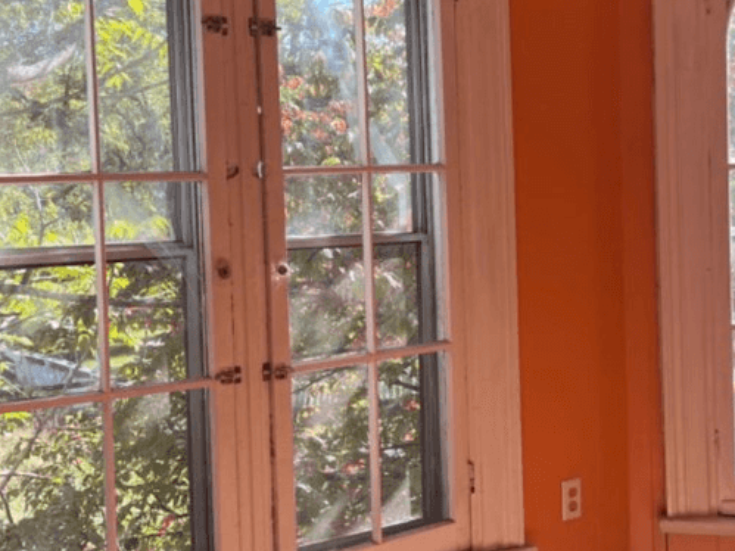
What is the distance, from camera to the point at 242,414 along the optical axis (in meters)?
2.89

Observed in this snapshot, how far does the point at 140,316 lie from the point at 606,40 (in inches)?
62.7

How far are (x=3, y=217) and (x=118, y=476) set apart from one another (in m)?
0.63

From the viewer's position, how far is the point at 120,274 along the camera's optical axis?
2.76 m

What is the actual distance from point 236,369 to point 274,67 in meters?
0.73

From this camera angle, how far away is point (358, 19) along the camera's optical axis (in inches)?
118

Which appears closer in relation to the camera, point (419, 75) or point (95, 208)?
point (95, 208)

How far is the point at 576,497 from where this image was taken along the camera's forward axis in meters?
3.51

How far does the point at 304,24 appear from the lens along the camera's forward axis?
2.96m

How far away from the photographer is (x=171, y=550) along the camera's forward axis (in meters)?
2.88

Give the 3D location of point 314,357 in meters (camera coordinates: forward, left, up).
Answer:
(3.02, 0.13, -0.20)

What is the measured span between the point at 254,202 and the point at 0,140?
584mm

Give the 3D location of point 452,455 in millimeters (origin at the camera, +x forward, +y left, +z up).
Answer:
(3254, -234, -489)

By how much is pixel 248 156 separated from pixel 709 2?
57.7 inches

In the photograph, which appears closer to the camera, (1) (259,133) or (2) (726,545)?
(1) (259,133)

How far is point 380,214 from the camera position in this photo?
3124mm

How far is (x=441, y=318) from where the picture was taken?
324cm

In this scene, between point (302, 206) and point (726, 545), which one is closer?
point (302, 206)

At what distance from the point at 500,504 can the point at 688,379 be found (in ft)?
2.26

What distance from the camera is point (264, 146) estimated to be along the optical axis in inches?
114

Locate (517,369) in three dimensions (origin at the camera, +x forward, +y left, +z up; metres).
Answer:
(3.34, -0.42, -0.26)
